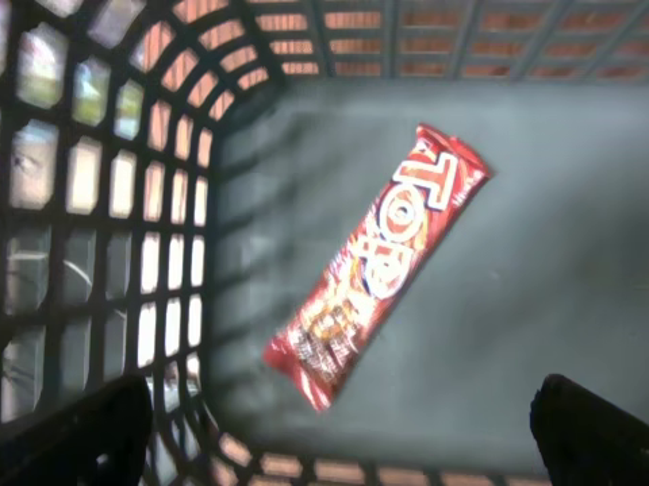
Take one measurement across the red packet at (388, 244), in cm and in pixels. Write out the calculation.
Actual size ≈ 17.4 cm
Opposite edges: (293, 380), (460, 142)
Apparent size = sqrt((460 - 293)^2 + (380 - 142)^2) = 291 px
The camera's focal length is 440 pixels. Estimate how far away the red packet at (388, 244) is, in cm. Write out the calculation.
Distance = focal length * actual size / apparent size = 440 * 17.4 / 291 = 26.3 cm
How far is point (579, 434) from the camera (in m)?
0.078
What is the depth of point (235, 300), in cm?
27.8
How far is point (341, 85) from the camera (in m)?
0.268
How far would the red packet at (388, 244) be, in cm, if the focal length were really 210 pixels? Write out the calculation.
Distance = focal length * actual size / apparent size = 210 * 17.4 / 291 = 12.6 cm
